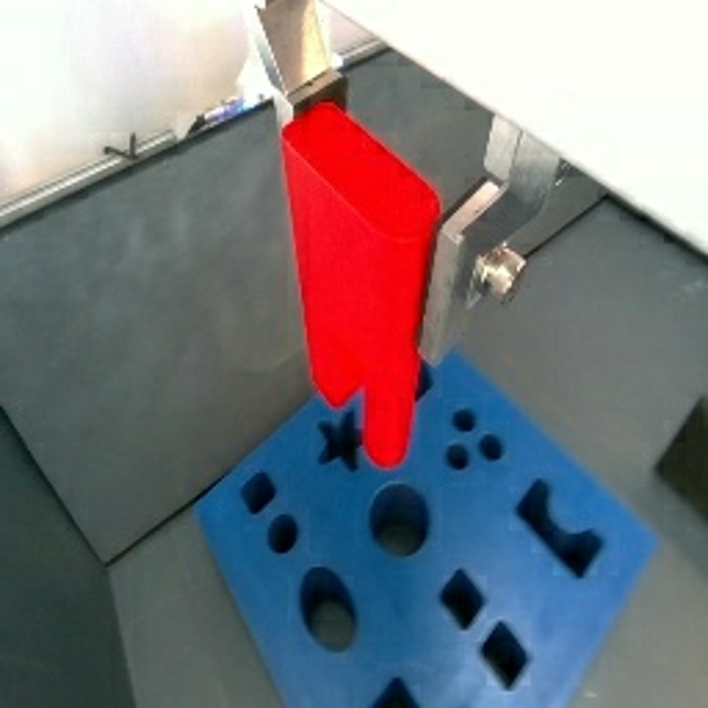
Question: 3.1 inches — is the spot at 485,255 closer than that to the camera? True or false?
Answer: false

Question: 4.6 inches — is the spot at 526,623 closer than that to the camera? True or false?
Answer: false

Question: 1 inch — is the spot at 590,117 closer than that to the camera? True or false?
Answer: false

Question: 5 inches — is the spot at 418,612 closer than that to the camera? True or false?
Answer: false

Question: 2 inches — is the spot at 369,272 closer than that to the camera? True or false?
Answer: false

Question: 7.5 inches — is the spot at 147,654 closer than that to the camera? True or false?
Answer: false

